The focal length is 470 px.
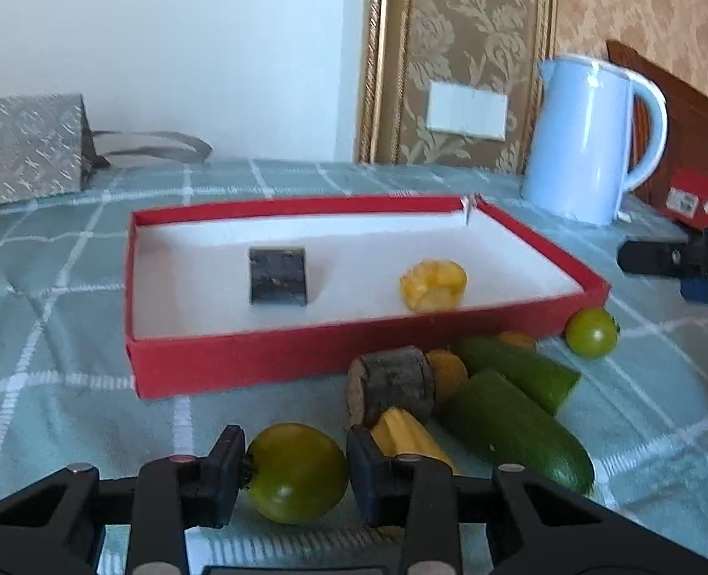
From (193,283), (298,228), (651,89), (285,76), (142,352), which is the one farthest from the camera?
(285,76)

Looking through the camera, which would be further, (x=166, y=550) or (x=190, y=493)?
(x=190, y=493)

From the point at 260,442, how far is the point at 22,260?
307 mm

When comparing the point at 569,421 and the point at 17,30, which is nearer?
the point at 569,421

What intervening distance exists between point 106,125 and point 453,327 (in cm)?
72.1

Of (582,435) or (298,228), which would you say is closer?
(582,435)

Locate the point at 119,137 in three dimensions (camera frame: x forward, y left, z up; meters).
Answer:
(0.558, 0.311, 0.211)

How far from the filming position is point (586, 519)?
0.244 ft

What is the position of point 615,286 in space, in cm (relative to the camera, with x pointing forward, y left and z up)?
(40.9, -25.7, 0.6)

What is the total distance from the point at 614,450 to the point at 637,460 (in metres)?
0.02

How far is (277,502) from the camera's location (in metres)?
0.13

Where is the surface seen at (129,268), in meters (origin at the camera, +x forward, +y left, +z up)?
(0.248, 0.128, 0.013)

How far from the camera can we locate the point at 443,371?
0.688ft

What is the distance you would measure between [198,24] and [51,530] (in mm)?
819

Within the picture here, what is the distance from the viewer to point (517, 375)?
21.4 centimetres

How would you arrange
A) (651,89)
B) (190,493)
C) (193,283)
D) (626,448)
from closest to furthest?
(190,493)
(626,448)
(193,283)
(651,89)

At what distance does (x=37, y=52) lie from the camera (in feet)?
1.94

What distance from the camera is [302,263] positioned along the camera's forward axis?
274 millimetres

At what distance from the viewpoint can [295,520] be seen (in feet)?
0.42

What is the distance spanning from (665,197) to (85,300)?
118.5 cm

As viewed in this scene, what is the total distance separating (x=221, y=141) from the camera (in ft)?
2.58

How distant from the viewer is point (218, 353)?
0.654ft

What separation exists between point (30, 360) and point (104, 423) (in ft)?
0.24
